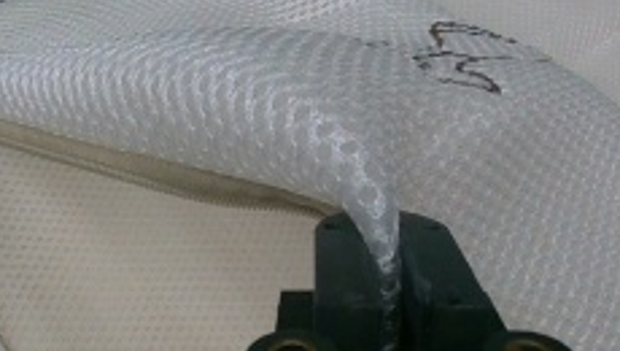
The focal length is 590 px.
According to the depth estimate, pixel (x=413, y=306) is 3.2 inches from the camera.
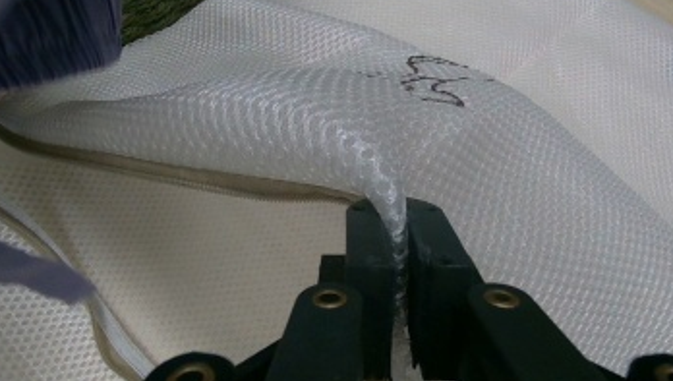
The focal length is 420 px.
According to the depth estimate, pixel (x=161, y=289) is 8.8 inches from the camera.
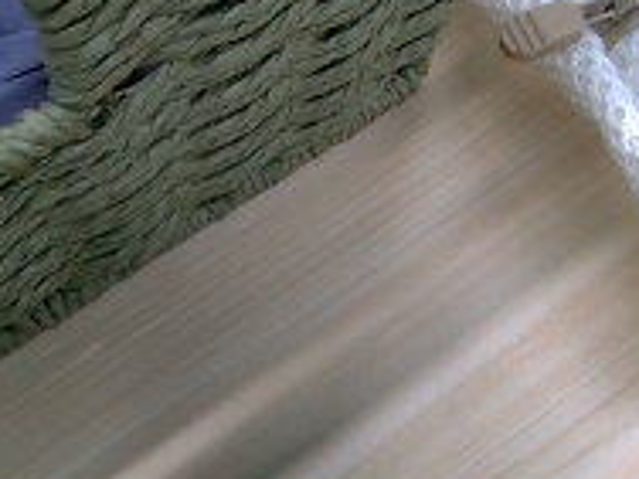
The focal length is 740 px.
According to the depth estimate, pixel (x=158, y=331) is 6.5 inches from the camera.
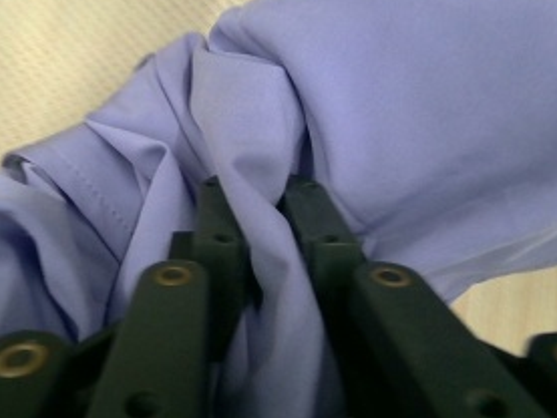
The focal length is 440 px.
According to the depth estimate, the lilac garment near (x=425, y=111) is 3.6 inches from the camera.
